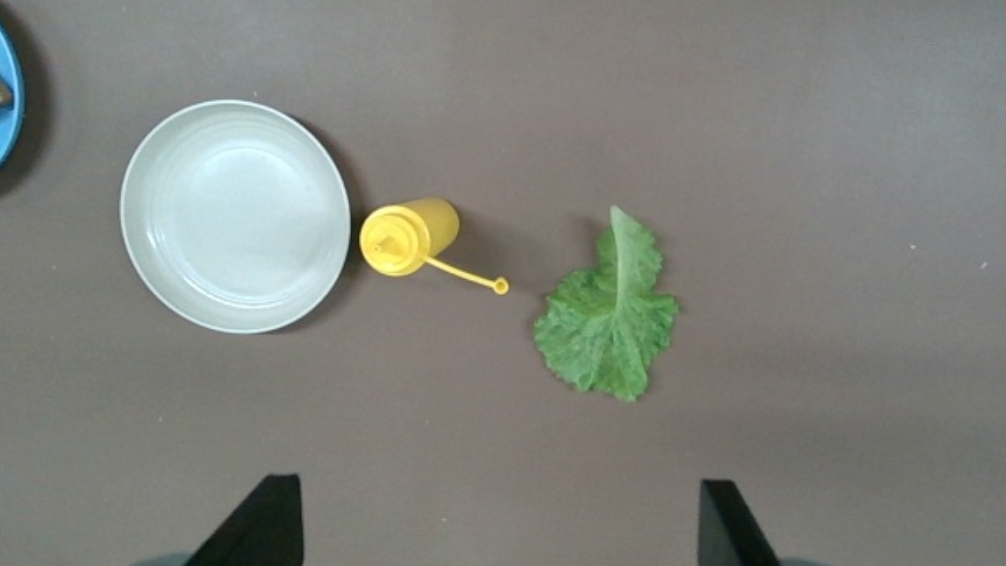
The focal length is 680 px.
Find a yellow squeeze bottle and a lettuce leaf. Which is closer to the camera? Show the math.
Yellow squeeze bottle: pixel (403, 237), depth ≈ 44.3 cm
Lettuce leaf: pixel (603, 328), depth ≈ 58.0 cm
Comparison: 44.3 < 58.0
Closer: yellow squeeze bottle
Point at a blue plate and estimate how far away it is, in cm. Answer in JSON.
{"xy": [4, 123], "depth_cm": 57.1}
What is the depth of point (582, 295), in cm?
58.7
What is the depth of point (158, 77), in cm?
58.1
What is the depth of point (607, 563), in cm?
63.1
